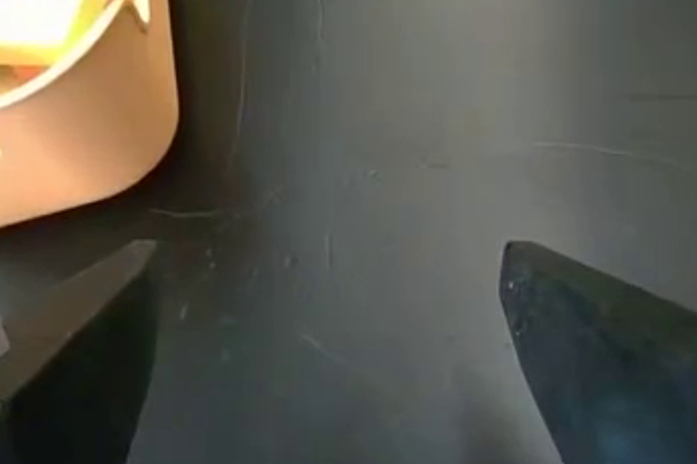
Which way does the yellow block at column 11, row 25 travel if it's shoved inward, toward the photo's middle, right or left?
right
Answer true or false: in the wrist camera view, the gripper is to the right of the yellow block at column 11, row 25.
true
